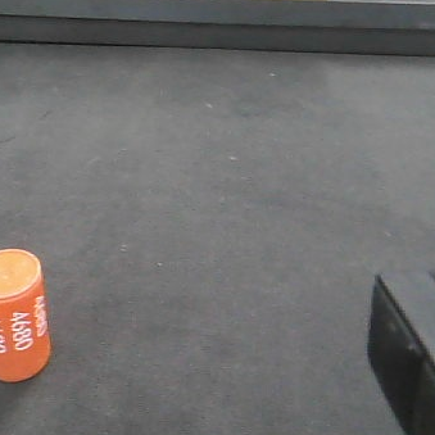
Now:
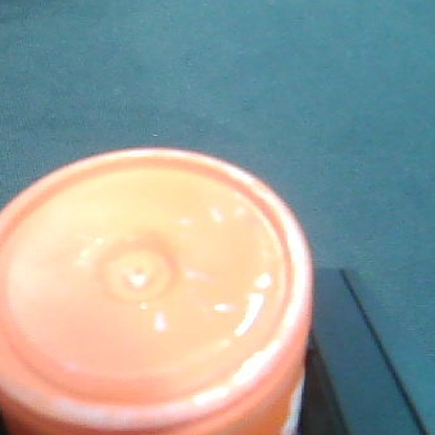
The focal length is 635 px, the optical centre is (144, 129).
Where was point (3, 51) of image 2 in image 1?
[242, 139]
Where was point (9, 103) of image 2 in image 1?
[244, 179]
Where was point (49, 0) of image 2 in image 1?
[288, 107]
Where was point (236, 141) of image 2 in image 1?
out of view
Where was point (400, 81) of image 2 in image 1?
out of view
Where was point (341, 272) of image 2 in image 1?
on the gripper
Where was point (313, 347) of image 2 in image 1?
on the gripper
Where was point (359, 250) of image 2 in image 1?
out of view
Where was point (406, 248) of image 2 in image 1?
out of view
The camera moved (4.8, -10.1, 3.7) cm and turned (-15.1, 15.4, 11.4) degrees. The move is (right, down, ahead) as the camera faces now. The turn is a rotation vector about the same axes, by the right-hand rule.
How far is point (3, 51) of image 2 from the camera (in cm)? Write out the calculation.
In image 1: (242, 139)
Lens distortion: small
With the camera's turn undone = (242, 139) rotated by (15.1, -15.4, -11.4) degrees = (54, -34)
Shift in y = -34 − 51 = -85 px
Pixels from centre = -34 − 129 = -163 px
Depth = (focal length × move down − pixels from centre × move ahead) / shift = (635 × (-10.1) − (-163) × 3.7) / (-85) = (-6413.5 − (-603.1)) / (-85) = -5810.4 / (-85) = 68.4 cm
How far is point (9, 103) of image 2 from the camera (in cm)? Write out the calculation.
In image 1: (244, 179)
Lens distortion: small
With the camera's turn undone = (244, 179) rotated by (15.1, -15.4, -11.4) degrees = (64, 7)
Shift in y = 7 − 103 = -96 px
Pixels from centre = 7 − 129 = -122 px
Depth = (focal length × move down − pixels from centre × move ahead) / shift = (635 × (-10.1) − (-122) × 3.7) / (-96) = (-6413.5 − (-451.4)) / (-96) = -5962.1 / (-96) = 62.1 cm
